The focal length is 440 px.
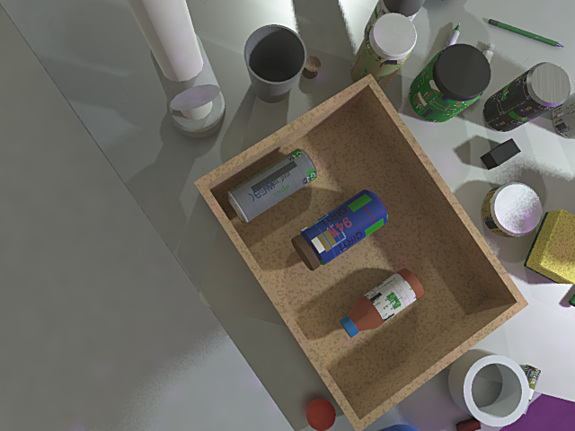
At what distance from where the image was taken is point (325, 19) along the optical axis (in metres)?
0.722

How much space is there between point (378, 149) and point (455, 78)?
0.495 feet

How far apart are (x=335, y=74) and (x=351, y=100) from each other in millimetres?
75

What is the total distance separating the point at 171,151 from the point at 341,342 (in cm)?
39.2

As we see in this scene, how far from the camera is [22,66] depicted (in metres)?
1.445

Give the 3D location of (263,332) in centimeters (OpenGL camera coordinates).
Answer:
(-3.6, -17.6, -65.3)

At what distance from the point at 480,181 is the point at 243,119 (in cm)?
39.6

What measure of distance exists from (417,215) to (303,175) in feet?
0.659

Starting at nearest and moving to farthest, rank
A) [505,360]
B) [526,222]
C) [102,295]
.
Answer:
[505,360] → [526,222] → [102,295]

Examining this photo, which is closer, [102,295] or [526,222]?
[526,222]

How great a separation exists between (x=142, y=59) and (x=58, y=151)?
902mm

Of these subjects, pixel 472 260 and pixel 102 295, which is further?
pixel 102 295

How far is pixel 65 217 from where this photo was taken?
1.400 meters

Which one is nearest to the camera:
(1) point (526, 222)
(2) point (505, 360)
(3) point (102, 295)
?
(2) point (505, 360)

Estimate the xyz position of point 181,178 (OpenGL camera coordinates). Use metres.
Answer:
(-0.162, 0.057, -0.670)

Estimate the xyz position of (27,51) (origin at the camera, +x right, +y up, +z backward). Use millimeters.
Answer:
(-866, 546, -1452)

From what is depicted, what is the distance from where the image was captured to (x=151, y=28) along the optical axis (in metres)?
0.397

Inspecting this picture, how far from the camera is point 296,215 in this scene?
0.675 m

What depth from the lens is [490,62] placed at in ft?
2.426

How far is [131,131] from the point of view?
67.1 cm

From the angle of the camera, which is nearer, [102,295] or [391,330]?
[391,330]

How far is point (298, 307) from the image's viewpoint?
659 mm

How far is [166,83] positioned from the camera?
0.523m
